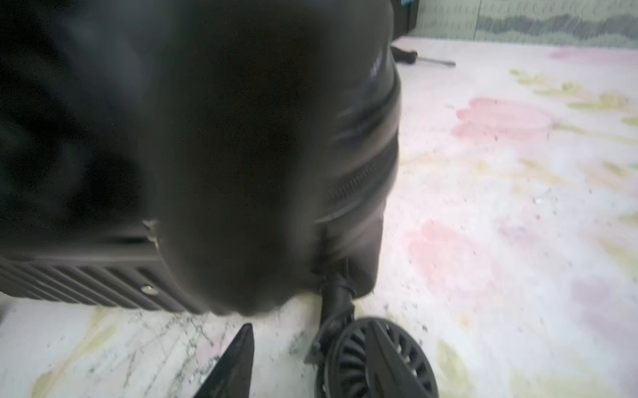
est. distance the caster wheel @ (349, 365) to the surface at (390, 377) (inches): 2
range to the surface at (455, 33) (inches): 22
distant one of the caster wheel @ (349, 365), the surface at (402, 293): surface at (402, 293)
